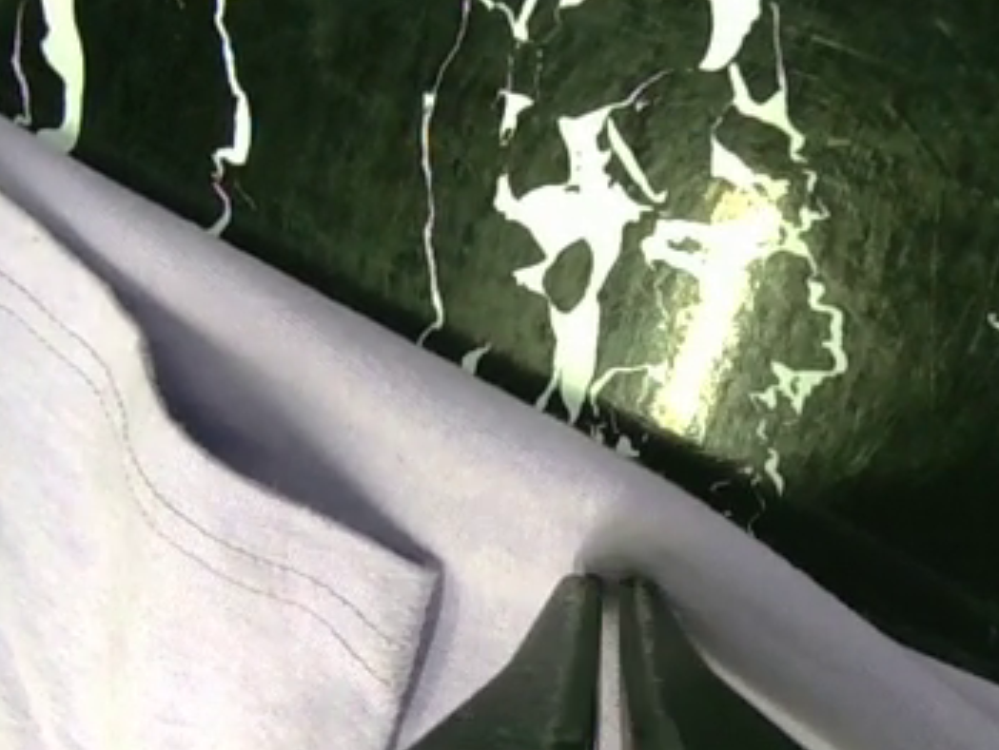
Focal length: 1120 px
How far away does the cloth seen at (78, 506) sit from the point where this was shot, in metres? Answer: 0.187 meters
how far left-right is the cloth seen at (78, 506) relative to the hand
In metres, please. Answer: 0.089 meters to the left
